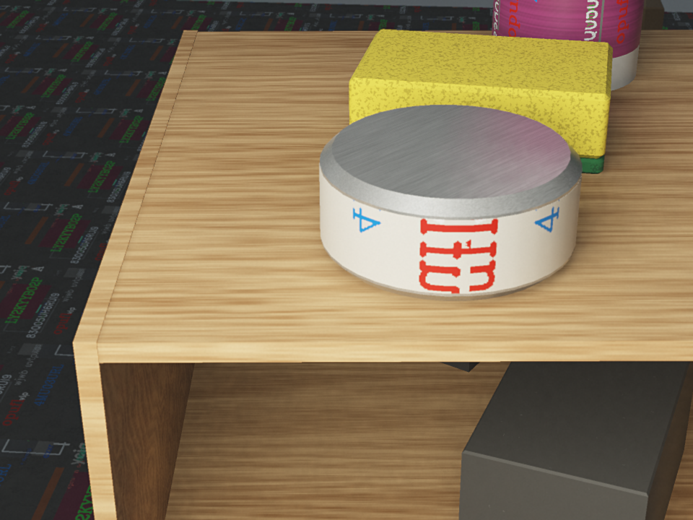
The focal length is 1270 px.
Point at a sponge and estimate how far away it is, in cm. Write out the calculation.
Location: (494, 80)
Opposite edges: (349, 93), (609, 108)
Span in the image = √((609 - 349)² + (108 - 93)²) = 260 px
Physical span ≈ 9.6 cm
Distance = focal length × physical span / span in the image = 1270 × 9.6 / 260 = 46.9 cm
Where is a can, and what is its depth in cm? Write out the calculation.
Location: (449, 201)
Opposite edges: (320, 202), (579, 202)
Span in the image = 579 - 320 = 259 px
Physical span ≈ 8.2 cm
Distance = focal length × physical span / span in the image = 1270 × 8.2 / 259 = 40.2 cm
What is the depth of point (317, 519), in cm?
51.1
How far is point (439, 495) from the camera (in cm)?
52.4
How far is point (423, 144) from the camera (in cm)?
41.5
